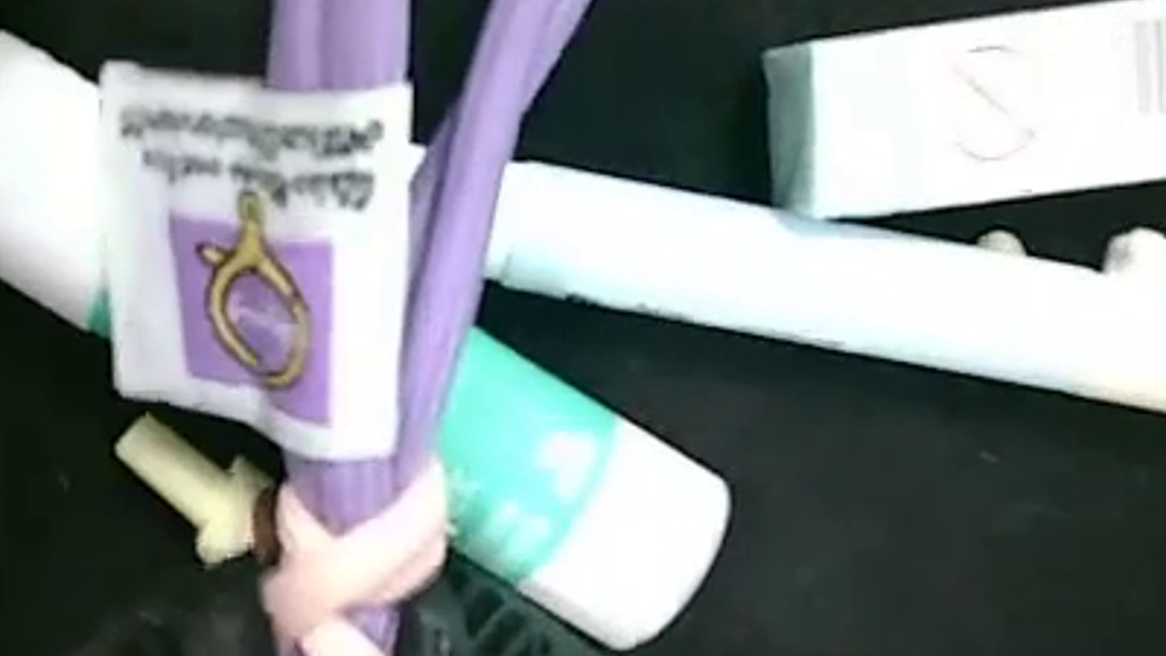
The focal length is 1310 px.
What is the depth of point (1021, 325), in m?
0.14
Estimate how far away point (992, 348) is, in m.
0.14
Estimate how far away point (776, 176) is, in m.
0.14
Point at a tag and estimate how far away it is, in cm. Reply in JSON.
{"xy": [260, 217], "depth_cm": 10.7}
